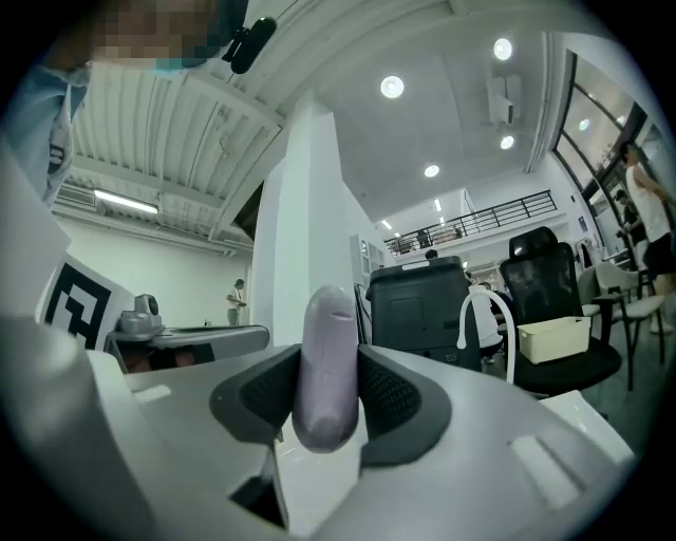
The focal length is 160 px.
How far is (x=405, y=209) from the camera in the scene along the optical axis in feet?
19.427

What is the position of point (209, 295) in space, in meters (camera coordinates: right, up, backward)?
(-2.989, -0.624, -3.129)

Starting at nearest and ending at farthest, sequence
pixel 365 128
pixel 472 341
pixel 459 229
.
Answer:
1. pixel 472 341
2. pixel 365 128
3. pixel 459 229

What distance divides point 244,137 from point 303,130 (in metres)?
1.186

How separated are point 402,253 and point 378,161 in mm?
3163

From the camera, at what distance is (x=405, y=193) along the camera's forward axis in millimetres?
5181

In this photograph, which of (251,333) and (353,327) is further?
(251,333)

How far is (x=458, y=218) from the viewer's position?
4.411 metres

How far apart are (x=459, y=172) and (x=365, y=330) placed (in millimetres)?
5874

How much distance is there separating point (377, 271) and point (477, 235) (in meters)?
5.205

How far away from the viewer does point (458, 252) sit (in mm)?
4315

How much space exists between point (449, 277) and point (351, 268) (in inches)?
19.19

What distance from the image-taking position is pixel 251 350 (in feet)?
0.395

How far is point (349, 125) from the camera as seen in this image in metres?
3.030

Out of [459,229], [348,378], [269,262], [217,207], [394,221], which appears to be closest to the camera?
[348,378]

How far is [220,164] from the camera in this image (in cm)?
154.1

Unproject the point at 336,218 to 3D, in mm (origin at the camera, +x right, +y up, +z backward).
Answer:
(-5, 214, -658)

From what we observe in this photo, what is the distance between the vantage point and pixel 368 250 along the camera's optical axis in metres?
2.511

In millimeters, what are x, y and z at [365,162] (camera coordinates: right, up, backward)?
(823, 3080, -4081)

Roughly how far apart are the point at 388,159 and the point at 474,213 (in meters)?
3.240

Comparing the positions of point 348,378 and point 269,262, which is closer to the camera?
point 348,378

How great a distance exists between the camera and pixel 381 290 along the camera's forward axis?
81.9 centimetres

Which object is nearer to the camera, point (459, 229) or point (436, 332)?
point (436, 332)
